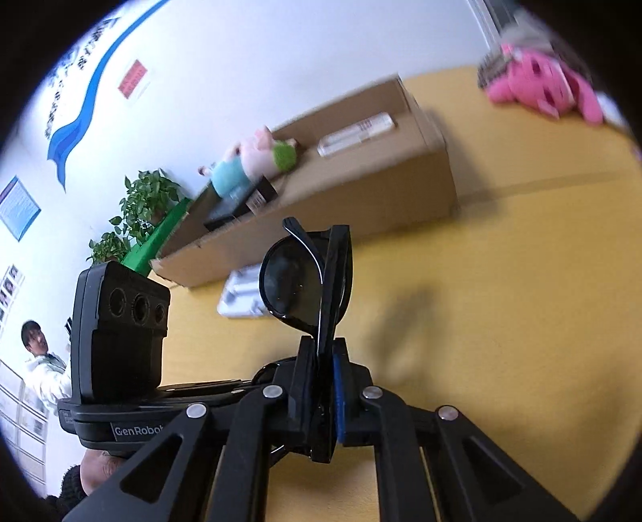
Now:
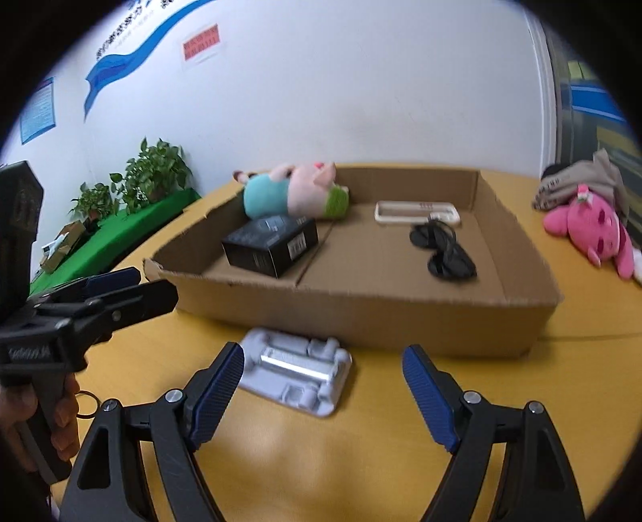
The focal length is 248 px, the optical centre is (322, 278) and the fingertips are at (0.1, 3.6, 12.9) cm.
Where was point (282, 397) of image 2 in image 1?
[251, 311]
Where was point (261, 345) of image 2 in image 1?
[235, 281]
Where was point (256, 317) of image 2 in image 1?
[230, 264]
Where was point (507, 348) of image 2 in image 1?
[433, 207]
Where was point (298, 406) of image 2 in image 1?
[262, 313]
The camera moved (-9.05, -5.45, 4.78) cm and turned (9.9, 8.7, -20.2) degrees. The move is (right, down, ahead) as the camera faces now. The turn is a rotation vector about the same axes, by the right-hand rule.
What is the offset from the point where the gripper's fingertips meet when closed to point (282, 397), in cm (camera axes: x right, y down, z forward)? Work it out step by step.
Same point in image 1: (251, 311)
Lens distortion: small
Corrected for the turn = (251, 311) rotated by (-9.9, -8.7, 20.2) degrees = (190, 322)
Disparity in x = 190 − 282 = -92 px
Pixels from centre = 190 − 322 = -132 px
Depth = (focal length × move right − pixels from centre × move ahead) ÷ disparity = (248 × (-9.05) − (-132) × 4.78) ÷ (-92) = (-2244.4 − (-630.96)) ÷ (-92) = -1613.44 ÷ (-92) = 17.5 cm
Right of the camera ≈ -3.1 cm
Down from the camera ≈ 9.2 cm
From the fingertips = (right, down, depth) − fingertips = (-3.1, 9.2, 17.5) − (0.1, 3.6, 12.9) = (-3.2, 5.6, 4.6) cm
Between the fingers? no
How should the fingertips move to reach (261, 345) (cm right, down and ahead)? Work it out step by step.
Same point in image 1: (235, 281)
Lens distortion: small
Corrected for the turn = (235, 281) rotated by (-9.9, -8.7, 20.2) degrees = (187, 285)
Disparity in x = 187 − 261 = -74 px
Pixels from centre = 187 − 322 = -135 px
Depth = (focal length × move right − pixels from centre × move ahead) ÷ disparity = (248 × (-9.05) − (-135) × 4.78) ÷ (-74) = (-2244.4 − (-645.3)) ÷ (-74) = -1599.1 ÷ (-74) = 21.6 cm
Right of the camera ≈ -5.6 cm
Down from the camera ≈ 6.1 cm
From the fingertips = (right, down, depth) − fingertips = (-5.6, 6.1, 21.6) − (0.1, 3.6, 12.9) = (-5.7, 2.5, 8.7) cm
Between the fingers? no
